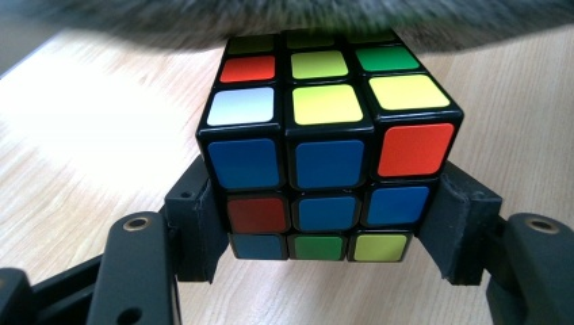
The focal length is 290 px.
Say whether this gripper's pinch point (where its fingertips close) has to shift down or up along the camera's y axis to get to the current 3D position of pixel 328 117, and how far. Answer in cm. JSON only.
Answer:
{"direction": "up", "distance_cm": 1.7}

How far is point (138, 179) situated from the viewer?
0.22 meters

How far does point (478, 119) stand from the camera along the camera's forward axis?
178mm

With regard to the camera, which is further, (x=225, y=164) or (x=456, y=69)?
(x=456, y=69)

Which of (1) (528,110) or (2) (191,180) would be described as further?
(1) (528,110)

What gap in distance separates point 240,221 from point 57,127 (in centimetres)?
29.7

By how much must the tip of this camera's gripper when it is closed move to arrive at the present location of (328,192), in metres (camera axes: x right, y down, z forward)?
(0.001, 0.002, -0.033)

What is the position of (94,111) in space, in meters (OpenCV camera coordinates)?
(-0.189, -0.049, 0.288)

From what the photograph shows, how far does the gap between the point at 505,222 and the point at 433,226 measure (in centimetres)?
1.7

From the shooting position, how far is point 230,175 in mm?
76

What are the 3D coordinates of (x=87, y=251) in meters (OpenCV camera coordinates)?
(-0.134, 0.060, 0.196)

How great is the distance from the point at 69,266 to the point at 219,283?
0.11m

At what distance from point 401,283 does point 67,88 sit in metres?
0.38

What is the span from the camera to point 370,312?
136 millimetres

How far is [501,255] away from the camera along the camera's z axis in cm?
6.5

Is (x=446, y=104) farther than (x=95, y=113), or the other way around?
(x=95, y=113)

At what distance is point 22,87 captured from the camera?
358mm

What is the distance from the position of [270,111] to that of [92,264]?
5.4 cm

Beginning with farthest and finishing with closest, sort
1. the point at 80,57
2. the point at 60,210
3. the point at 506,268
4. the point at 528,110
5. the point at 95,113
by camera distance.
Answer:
the point at 80,57 → the point at 95,113 → the point at 60,210 → the point at 528,110 → the point at 506,268

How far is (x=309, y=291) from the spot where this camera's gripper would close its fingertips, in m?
0.07

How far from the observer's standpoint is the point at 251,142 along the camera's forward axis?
0.07 metres

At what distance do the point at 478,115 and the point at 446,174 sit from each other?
128mm

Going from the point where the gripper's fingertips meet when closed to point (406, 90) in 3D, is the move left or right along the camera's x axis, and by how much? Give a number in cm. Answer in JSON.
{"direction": "right", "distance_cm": 1.9}

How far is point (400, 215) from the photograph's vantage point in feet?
0.28

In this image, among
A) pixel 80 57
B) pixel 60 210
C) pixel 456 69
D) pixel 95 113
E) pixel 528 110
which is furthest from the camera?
pixel 80 57

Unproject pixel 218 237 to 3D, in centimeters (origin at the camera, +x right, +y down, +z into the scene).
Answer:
(-1.9, 2.2, 8.6)

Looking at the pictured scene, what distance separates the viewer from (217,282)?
0.16 meters
